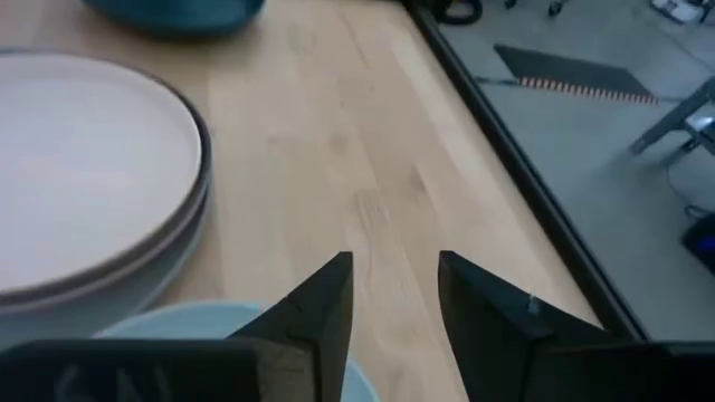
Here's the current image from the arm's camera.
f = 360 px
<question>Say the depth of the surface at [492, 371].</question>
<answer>2.8 inches.</answer>
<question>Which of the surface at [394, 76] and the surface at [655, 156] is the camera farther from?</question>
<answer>The surface at [655, 156].</answer>
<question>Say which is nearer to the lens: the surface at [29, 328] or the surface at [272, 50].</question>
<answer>The surface at [29, 328].</answer>
